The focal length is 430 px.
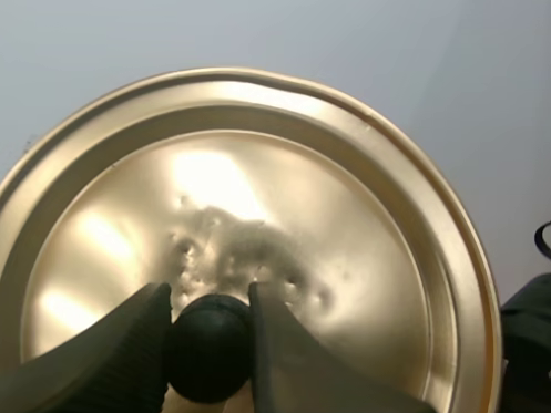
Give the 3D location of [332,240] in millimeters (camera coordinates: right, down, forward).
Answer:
(19, 11, 145)

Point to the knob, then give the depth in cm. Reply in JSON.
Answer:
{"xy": [210, 344], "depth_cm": 11.2}

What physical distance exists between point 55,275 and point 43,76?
1.046 ft

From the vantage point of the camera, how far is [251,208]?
0.475ft

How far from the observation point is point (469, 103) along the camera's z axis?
1.869 ft

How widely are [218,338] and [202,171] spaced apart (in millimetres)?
58

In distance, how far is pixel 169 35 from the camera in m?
0.418

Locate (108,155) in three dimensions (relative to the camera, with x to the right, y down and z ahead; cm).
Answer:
(-5.7, -1.7, 14.3)

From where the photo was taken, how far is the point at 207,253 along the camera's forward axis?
142mm

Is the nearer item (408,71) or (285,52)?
(285,52)

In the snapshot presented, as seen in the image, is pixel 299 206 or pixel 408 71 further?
pixel 408 71

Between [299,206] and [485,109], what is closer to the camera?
[299,206]

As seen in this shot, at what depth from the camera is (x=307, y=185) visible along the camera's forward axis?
146 mm

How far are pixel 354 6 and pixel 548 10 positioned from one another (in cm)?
29.5

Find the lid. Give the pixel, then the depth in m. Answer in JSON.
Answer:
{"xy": [337, 229], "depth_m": 0.145}

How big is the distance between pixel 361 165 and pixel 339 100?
2.2cm

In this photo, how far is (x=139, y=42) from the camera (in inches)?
16.15

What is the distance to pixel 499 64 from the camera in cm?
57.2

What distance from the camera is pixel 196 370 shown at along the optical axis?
4.37 inches
